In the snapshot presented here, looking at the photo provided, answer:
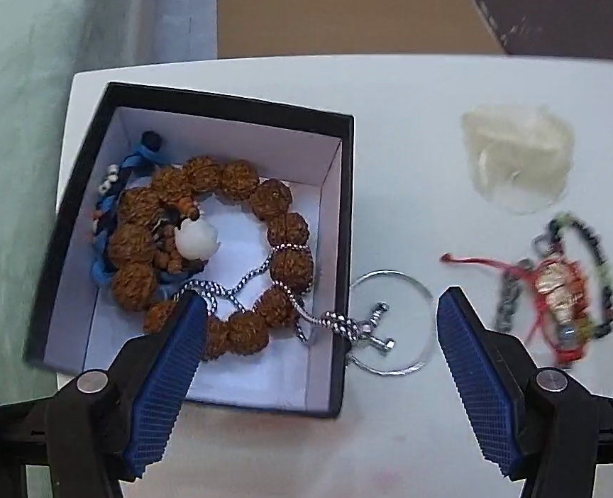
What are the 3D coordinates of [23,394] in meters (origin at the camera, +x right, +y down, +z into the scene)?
(-0.133, 0.074, 0.168)

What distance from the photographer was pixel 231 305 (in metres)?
0.194

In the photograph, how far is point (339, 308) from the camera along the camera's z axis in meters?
0.148

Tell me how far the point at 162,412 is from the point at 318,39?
910mm

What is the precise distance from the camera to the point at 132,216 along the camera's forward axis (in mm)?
168

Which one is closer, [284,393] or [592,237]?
[284,393]

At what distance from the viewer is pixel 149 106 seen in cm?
17.2

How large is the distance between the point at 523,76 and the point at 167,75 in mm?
250

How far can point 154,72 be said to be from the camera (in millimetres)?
233

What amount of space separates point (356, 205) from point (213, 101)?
0.302 feet

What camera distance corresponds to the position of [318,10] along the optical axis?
88.9 centimetres

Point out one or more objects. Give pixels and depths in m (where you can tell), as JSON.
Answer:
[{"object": "brown bead bracelet", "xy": [248, 185]}, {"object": "black jewelry box", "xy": [206, 105], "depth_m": 0.169}, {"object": "ring", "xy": [391, 328]}, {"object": "green sheet", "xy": [2, 50], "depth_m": 0.229}, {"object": "pale sheer pouch", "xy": [519, 157], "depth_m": 0.227}]

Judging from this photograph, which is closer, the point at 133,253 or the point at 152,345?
the point at 152,345

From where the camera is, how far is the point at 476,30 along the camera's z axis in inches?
36.93

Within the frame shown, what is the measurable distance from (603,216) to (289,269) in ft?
0.701

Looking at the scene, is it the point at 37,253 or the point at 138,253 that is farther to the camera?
the point at 37,253

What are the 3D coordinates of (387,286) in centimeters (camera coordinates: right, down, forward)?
(3.9, 1.9, 21.0)

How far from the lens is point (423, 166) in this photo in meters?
0.237
